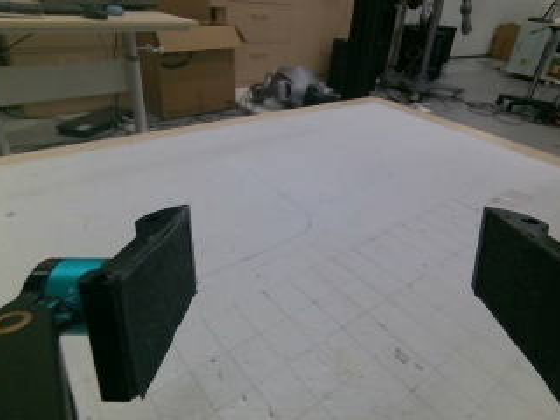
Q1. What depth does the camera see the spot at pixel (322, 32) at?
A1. 322.8 cm

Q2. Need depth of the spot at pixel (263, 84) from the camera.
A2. 270.0 cm

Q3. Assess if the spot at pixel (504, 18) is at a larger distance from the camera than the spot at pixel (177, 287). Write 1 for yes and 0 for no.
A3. 1

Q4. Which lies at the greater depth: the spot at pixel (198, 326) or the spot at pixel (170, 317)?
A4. the spot at pixel (198, 326)

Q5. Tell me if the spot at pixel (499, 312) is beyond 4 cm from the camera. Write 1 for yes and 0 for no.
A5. 1

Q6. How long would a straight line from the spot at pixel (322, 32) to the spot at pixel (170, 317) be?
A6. 352.4 cm

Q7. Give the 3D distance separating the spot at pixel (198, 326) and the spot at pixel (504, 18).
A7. 602.2 cm

